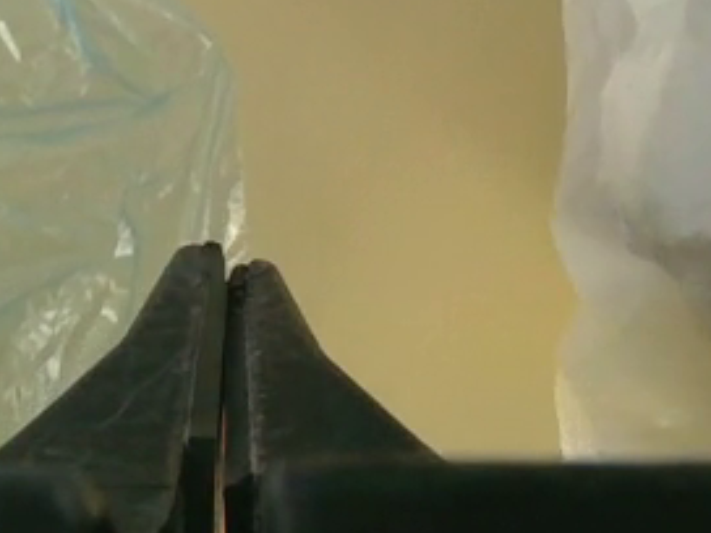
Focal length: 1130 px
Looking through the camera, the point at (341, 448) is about nine centimetres away.
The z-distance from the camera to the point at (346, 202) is twenty-two centimetres.
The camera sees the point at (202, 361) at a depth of eleven centimetres.
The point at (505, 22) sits twenty-four centimetres from the camera.
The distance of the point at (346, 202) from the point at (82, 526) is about eighteen centimetres.
